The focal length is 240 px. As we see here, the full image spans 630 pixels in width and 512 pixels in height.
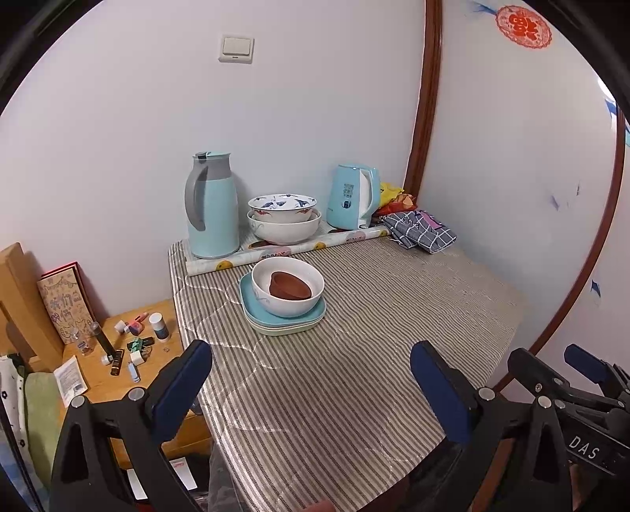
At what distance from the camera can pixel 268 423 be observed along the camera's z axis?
0.854 feet

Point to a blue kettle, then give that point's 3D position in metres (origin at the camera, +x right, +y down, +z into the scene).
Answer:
[354, 197], at (0.127, -0.223, 0.678)

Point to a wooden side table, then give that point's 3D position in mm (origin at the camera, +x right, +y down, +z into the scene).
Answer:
(153, 369), at (-364, 220, 440)

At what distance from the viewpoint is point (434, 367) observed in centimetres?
8.6

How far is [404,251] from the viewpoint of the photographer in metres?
0.686

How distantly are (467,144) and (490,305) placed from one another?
63.7cm

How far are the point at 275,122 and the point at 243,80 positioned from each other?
155 mm

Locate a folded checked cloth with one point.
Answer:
(421,230)

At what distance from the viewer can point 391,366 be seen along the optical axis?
0.352 metres

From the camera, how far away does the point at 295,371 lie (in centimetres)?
33.3

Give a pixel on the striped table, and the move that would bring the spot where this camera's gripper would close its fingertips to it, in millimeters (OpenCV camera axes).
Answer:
(354, 355), offset (69, 95, 236)

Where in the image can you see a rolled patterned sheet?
[283,251]

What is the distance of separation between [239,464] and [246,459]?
0.039 feet

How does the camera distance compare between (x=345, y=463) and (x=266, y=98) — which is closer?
(x=345, y=463)

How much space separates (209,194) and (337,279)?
0.332 m

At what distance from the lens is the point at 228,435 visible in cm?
23.7

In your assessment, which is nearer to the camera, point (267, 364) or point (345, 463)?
point (345, 463)

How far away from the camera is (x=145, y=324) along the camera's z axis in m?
0.535

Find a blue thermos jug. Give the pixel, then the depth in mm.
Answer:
[212, 204], 469 mm

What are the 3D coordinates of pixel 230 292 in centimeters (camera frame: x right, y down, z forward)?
(-15.8, 3.7, 45.5)

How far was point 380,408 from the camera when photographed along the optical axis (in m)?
0.292

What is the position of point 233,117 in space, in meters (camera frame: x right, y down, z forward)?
(-0.197, -0.394, 0.496)
